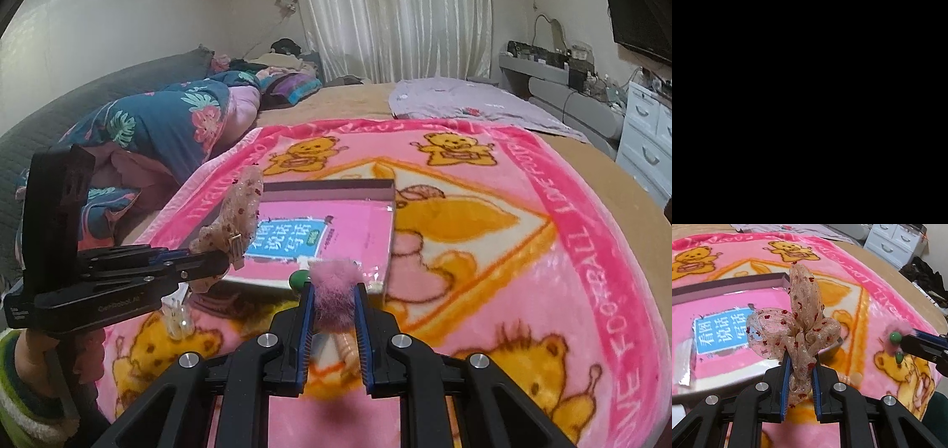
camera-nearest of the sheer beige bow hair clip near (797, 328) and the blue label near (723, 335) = the sheer beige bow hair clip
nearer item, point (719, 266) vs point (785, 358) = point (785, 358)
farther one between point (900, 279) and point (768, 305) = point (900, 279)
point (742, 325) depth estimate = 267 mm
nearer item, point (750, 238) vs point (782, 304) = point (782, 304)
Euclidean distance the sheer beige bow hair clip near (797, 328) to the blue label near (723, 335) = 184 mm
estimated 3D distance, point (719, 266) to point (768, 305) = 218 mm
